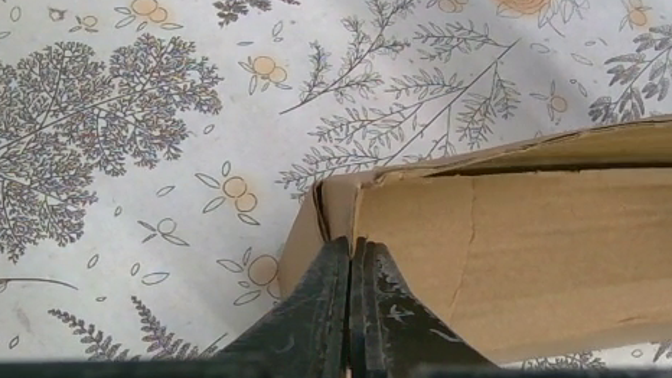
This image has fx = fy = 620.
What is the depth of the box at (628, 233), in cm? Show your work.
Actual size ≈ 6.3 cm
Edge pixels: (610, 125), (646, 340)
Apparent size = sqrt((646 - 610)^2 + (340 - 125)^2) = 218 px
Depth = focal length * actual size / apparent size = 620 * 6.3 / 218 = 17.9 cm
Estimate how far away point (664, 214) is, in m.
0.183
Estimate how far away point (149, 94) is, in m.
0.263
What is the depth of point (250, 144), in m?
0.266
